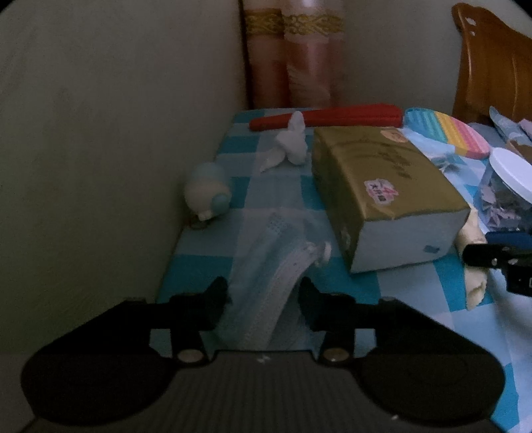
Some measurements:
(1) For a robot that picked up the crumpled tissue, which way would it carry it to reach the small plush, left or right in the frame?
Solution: Left.
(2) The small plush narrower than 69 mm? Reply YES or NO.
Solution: YES.
